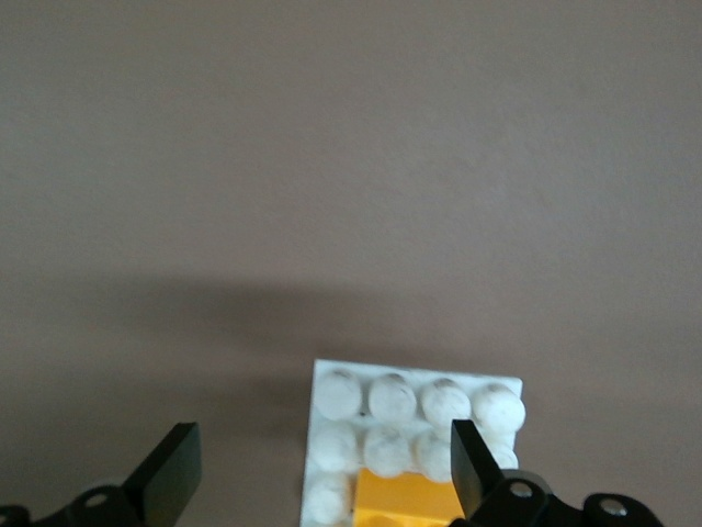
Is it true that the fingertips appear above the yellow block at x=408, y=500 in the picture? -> yes
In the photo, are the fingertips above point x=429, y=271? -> no
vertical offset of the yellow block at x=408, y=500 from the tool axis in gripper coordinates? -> 73 millimetres down
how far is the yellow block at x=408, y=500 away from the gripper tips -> about 106 millimetres
